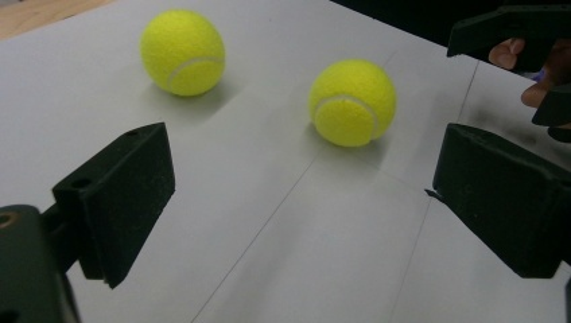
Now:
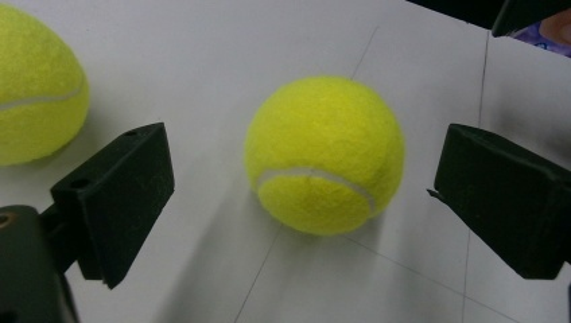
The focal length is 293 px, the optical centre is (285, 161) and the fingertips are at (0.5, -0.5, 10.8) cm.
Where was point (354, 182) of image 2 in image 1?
[366, 103]
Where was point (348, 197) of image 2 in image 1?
[363, 111]
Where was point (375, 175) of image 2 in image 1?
[377, 102]
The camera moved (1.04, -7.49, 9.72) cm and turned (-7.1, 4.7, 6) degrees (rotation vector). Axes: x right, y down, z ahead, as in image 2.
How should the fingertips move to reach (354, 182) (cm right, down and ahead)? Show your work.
Match in image 1: (366, 103)
Lens distortion: small
With the camera's turn undone = (366, 103) rotated by (7.1, -4.7, -6) degrees = (335, 58)
Disparity in y = 58 - 182 = -124 px
Pixels from centre = 58 - 161 = -103 px
Depth = (focal length * move down - pixels from centre * move ahead) / disparity = (293 * (-7.49) - (-103) * 9.72) / (-124) = (-2194.57 - (-1001.16)) / (-124) = -1193.41 / (-124) = 9.6 cm
Right of the camera = (x - centre x) * depth / focal length = (354 - 285) * 9.6 / 293 = 2.3 cm
Down from the camera = (y - centre y) * depth / focal length = (182 - 161) * 9.6 / 293 = 0.7 cm
From the fingertips = (right, down, depth) - fingertips = (2.3, 0.7, 9.6) - (0.5, -0.5, 10.8) = (1.8, 1.2, -1.2) cm
Between the fingers? yes
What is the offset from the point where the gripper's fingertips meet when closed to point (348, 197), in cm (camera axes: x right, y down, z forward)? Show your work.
Match in image 1: (363, 111)
Lens distortion: small
With the camera's turn undone = (363, 111) rotated by (7.1, -4.7, -6) degrees = (332, 67)
Disparity in y = 67 - 197 = -130 px
Pixels from centre = 67 - 161 = -94 px
Depth = (focal length * move down - pixels from centre * move ahead) / disparity = (293 * (-7.49) - (-94) * 9.72) / (-130) = (-2194.57 - (-913.68)) / (-130) = -1280.89 / (-130) = 9.9 cm
Right of the camera = (x - centre x) * depth / focal length = (348 - 285) * 9.9 / 293 = 2.1 cm
Down from the camera = (y - centre y) * depth / focal length = (197 - 161) * 9.9 / 293 = 1.2 cm
From the fingertips = (right, down, depth) - fingertips = (2.1, 1.2, 9.9) - (0.5, -0.5, 10.8) = (1.6, 1.7, -0.9) cm
Between the fingers? maybe
